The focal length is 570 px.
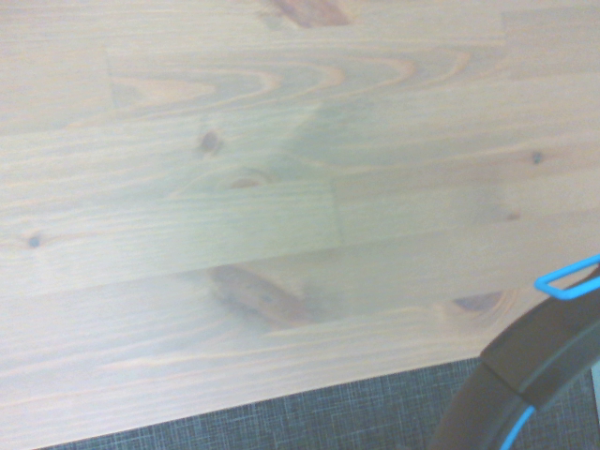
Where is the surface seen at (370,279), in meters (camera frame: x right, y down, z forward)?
(0.044, 0.037, 0.355)

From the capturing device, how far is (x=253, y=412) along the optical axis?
1.078m

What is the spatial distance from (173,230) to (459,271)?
0.181 metres

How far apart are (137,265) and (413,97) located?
19.7 centimetres

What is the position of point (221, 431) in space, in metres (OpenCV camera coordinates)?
(-0.148, 0.395, 1.068)

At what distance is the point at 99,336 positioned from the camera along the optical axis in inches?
12.95

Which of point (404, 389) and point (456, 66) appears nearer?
point (456, 66)

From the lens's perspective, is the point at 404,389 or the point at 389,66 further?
the point at 404,389

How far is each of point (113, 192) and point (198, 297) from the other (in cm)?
7.8

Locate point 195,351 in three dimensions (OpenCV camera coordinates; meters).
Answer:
(-0.062, 0.078, 0.338)

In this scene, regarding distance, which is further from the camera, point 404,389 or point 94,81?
point 404,389

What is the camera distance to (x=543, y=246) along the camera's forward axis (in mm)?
373

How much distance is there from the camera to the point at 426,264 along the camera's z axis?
0.360 meters

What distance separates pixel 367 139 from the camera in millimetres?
354

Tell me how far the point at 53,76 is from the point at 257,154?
0.400 ft

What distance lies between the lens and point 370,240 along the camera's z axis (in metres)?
0.354

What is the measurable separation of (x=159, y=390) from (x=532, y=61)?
0.310 metres

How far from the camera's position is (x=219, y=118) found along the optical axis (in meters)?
0.339

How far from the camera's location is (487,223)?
36.7 cm

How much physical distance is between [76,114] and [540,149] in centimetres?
28.7

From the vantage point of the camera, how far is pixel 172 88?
335mm
